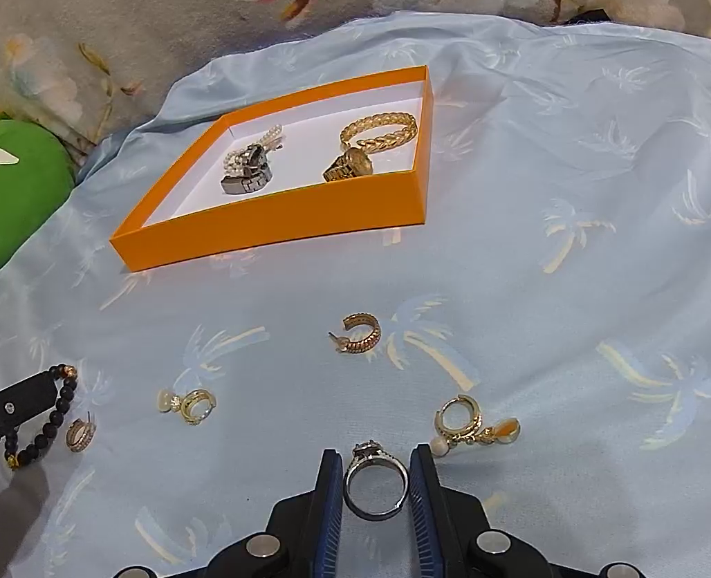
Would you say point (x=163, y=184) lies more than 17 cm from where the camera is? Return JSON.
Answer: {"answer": true}
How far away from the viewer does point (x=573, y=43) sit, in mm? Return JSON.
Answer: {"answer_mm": 331}
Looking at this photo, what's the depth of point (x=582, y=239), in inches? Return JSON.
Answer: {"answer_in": 7}
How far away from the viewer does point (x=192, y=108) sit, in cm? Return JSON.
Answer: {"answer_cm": 46}
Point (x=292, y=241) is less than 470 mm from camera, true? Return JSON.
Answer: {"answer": true}
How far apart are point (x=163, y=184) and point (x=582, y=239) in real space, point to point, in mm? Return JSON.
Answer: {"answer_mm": 298}
